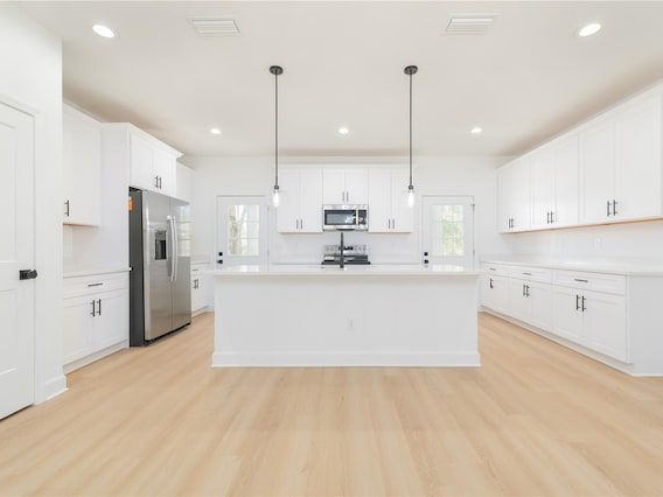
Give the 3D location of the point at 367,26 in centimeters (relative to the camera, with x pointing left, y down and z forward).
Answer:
(-27, -168, 240)

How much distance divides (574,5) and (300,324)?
3.32 metres

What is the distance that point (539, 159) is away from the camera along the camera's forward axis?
4.45 metres

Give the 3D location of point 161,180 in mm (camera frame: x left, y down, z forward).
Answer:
(2304, -931, 4434)

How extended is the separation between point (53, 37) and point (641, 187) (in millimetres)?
5262

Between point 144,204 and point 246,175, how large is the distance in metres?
2.38

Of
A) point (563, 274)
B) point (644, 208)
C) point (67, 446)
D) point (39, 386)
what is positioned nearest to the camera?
point (67, 446)

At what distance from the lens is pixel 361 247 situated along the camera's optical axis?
5.72 meters

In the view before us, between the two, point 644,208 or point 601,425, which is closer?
point 601,425

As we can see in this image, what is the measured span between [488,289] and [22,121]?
589 centimetres

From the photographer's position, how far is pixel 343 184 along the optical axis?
550cm

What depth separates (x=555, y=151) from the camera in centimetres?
413

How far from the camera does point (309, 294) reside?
317 centimetres

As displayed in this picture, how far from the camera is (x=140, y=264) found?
3775mm

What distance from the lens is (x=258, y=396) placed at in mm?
2503

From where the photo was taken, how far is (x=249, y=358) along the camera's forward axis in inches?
124

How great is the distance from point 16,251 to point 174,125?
2699 millimetres

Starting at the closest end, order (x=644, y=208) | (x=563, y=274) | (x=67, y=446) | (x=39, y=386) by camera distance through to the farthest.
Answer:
(x=67, y=446)
(x=39, y=386)
(x=644, y=208)
(x=563, y=274)

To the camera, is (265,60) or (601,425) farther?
(265,60)

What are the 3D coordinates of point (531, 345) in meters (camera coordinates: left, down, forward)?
(-2.33, 1.13, 3.60)

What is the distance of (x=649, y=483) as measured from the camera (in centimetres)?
149

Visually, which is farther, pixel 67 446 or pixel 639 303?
pixel 639 303

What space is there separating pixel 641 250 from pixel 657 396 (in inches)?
63.9
